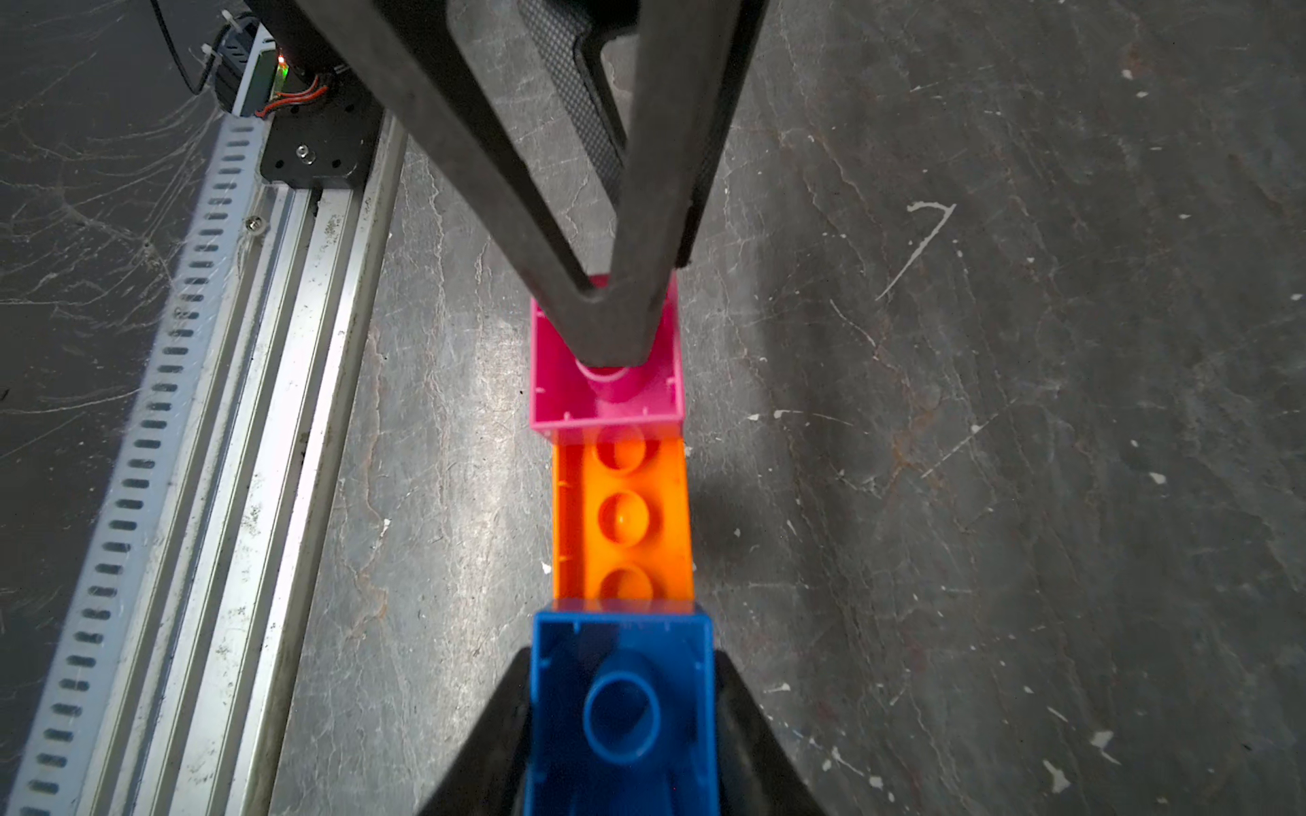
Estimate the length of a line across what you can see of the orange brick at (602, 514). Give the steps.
Physical size ≈ 3.1 cm
Edge pixels: (554, 514), (688, 514)
Apparent size = 688 - 554 = 134 px
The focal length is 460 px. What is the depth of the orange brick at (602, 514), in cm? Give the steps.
Depth = focal length × physical size / apparent size = 460 × 3.1 / 134 = 10.6 cm
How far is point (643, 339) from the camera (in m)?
0.08
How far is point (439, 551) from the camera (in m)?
0.24
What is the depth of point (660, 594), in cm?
10.2
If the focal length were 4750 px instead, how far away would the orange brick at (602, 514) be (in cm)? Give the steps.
Depth = focal length × physical size / apparent size = 4750 × 3.1 / 134 = 109.9 cm
